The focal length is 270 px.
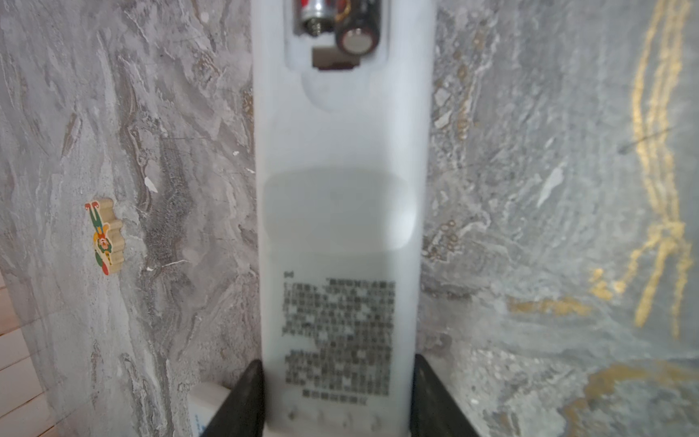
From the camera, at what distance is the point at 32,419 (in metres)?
0.417

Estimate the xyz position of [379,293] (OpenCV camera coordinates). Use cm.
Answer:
(0.8, 1.9, 7.5)

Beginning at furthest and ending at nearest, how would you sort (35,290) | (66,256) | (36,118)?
(35,290), (66,256), (36,118)

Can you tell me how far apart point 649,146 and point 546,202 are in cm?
2.6

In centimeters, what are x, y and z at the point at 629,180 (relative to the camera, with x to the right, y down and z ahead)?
(7.9, -1.0, 8.1)

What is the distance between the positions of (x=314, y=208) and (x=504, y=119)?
0.217ft

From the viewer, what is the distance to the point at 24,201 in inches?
10.09

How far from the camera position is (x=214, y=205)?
0.149 metres

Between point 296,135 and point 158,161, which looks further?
point 158,161

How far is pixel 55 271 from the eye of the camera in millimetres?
265

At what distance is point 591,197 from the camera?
0.280 ft

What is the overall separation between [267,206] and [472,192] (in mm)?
69

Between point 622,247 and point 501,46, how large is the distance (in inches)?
2.63

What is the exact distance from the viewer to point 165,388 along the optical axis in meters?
0.224

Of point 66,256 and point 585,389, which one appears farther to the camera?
point 66,256

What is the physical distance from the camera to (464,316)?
0.109 metres

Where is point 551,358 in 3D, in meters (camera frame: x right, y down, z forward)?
(0.071, 0.046, 0.100)

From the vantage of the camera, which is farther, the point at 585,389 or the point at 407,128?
the point at 585,389

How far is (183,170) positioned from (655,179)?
19.5 centimetres

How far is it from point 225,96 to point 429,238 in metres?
0.113

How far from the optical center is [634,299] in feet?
0.287

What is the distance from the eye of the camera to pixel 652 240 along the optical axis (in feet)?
0.271

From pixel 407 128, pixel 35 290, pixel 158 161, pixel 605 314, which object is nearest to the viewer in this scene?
pixel 407 128
